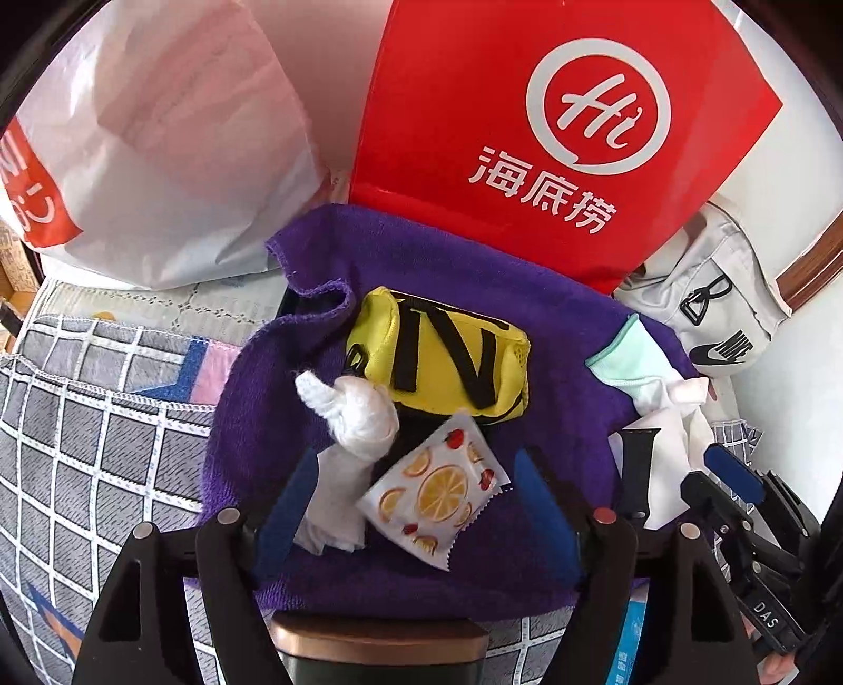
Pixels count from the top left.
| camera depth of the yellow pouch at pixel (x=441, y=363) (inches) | 6.5 |
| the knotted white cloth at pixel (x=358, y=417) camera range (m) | 0.127 |
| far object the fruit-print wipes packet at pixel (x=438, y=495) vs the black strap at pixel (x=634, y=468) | black strap |
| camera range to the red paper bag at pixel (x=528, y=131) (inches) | 5.0 |
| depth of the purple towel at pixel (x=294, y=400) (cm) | 13.7 |
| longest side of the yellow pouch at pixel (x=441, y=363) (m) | 0.103 |
